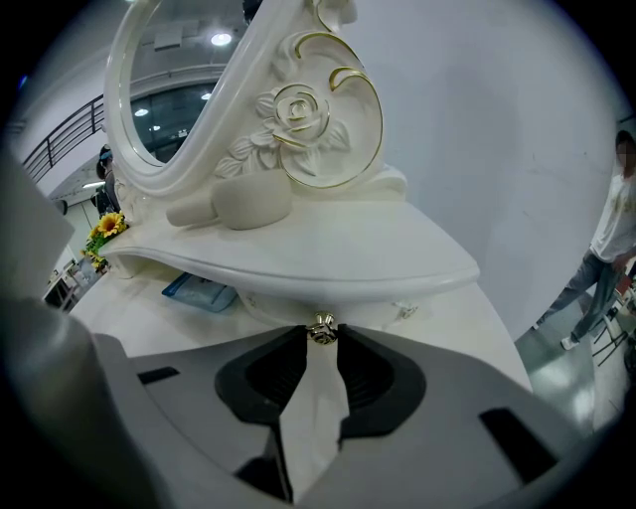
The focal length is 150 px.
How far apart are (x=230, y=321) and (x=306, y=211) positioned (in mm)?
146

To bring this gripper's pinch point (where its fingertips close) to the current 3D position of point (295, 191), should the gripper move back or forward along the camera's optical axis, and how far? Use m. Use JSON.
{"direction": "forward", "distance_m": 0.063}

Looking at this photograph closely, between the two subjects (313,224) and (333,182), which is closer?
(313,224)

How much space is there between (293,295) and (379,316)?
8.0 cm

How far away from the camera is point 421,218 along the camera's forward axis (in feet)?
0.41

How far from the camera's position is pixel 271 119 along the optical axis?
0.13 metres

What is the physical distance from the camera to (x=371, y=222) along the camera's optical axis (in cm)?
12.2

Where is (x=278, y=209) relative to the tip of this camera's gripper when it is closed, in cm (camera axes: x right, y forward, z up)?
(-2.9, 1.5, 9.0)

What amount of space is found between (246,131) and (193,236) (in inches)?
5.27

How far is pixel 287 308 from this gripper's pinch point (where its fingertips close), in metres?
0.02

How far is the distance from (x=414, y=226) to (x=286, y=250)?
98mm

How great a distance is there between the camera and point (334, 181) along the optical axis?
0.16 metres

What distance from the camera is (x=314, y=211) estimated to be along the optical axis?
14.7 centimetres

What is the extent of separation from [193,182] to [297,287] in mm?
245

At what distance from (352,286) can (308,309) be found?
0.06 metres

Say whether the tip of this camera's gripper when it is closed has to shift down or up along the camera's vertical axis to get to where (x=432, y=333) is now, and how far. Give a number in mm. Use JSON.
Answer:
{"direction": "down", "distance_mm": 28}

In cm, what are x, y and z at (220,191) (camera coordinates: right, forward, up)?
(-8.5, 10.7, 5.1)

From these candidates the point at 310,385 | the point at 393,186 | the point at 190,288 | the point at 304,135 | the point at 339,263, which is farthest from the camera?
the point at 190,288

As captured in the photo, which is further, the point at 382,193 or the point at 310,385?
the point at 382,193

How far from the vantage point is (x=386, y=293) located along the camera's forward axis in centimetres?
6.3

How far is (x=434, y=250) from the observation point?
0.08 m

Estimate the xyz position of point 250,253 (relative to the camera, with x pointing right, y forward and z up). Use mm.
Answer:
(-44, 89, 0)

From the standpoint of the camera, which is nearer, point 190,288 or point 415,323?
point 415,323

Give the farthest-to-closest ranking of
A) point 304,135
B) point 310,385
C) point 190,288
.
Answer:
point 190,288
point 304,135
point 310,385

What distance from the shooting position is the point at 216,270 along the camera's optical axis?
80 mm

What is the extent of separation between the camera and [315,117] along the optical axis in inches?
4.41

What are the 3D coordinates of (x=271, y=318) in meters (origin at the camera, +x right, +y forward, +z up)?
(-0.044, 0.122, -0.058)
